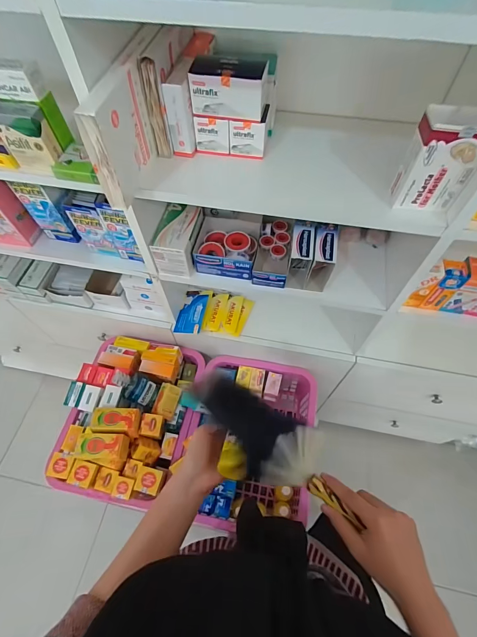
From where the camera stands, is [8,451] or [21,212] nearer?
[21,212]

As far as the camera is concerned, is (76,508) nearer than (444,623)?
No

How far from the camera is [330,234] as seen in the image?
0.605 m

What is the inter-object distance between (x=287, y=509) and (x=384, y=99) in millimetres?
844

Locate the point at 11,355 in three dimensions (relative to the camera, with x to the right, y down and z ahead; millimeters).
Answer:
(-1022, 165, 1446)

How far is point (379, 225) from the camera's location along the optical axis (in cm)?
55.8

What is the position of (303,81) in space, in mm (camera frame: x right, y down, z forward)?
(112, -409, 555)

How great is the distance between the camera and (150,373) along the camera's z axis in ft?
2.788

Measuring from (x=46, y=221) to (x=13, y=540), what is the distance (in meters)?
1.432

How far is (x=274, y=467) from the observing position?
1.379 ft

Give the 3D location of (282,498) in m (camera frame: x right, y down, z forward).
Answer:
(0.110, 0.452, 0.809)

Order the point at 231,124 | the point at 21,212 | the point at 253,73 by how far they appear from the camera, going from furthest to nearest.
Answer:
1. the point at 21,212
2. the point at 231,124
3. the point at 253,73

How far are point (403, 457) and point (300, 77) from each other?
4.454ft

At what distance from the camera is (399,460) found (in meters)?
1.309

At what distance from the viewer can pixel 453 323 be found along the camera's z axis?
75.7cm

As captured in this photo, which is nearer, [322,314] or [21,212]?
[21,212]

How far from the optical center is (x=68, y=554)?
4.984 ft

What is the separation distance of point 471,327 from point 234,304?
567mm

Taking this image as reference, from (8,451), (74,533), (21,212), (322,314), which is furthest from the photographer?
(74,533)

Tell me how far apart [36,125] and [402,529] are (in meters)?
0.702

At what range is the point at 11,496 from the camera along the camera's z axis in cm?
136.7

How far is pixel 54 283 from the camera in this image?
87.0 centimetres

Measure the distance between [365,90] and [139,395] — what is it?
0.780 m
